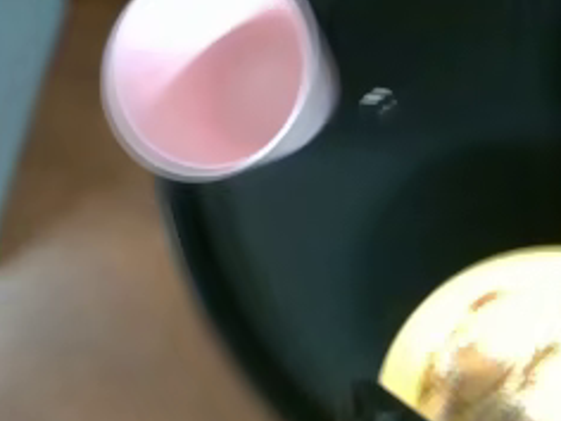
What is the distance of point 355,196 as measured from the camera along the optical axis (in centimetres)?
34.0

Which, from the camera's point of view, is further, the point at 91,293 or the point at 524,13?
the point at 91,293

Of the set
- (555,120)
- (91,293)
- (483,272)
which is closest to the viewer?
(483,272)

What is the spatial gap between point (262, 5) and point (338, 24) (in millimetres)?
69

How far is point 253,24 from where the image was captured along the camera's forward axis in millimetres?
295

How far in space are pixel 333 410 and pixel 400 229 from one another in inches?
3.20

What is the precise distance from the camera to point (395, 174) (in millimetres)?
336

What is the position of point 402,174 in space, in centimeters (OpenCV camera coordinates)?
(4.8, -1.5, 33.5)

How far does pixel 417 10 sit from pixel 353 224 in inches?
3.65

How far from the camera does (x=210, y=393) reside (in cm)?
36.3

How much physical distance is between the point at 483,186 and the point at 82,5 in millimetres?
206

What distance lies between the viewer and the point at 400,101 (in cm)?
33.5

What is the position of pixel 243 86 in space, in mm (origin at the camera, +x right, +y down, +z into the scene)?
(-15, -48, 303)

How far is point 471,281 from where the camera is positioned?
29.8 centimetres

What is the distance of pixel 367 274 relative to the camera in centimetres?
34.0

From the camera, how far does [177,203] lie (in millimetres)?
354

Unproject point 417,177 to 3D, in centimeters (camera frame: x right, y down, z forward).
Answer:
(5.4, -1.4, 33.4)

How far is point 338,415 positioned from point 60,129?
0.612 ft

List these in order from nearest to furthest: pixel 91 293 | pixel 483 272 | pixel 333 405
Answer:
pixel 483 272 → pixel 333 405 → pixel 91 293

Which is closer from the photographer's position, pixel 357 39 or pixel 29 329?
pixel 357 39

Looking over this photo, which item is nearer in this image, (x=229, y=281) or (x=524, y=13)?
(x=524, y=13)

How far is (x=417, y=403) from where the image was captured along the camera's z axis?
31.5 cm

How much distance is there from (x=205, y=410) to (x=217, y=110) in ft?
0.480
